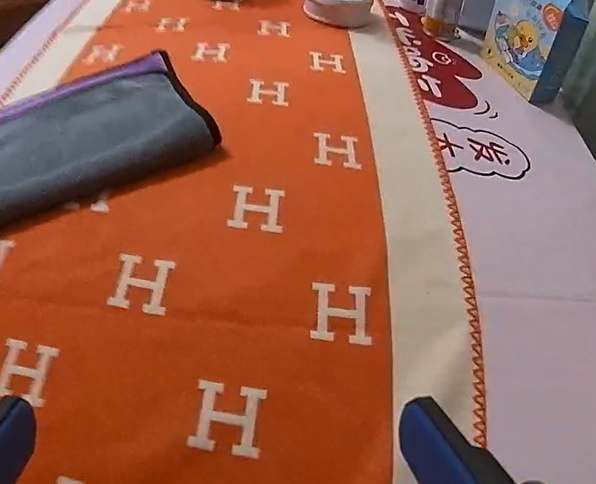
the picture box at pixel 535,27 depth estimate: 48 cm
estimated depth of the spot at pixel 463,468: 8 cm
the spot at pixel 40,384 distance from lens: 25 cm
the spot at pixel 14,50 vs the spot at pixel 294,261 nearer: the spot at pixel 294,261
